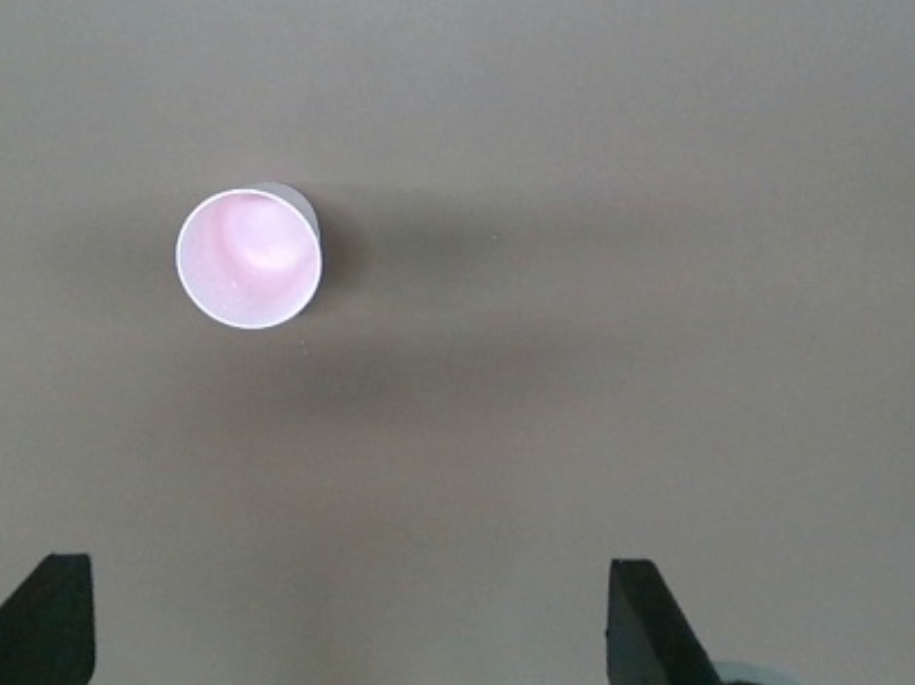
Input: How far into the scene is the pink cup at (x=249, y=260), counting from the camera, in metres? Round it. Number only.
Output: 0.53
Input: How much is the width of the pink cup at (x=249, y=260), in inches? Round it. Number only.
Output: 3
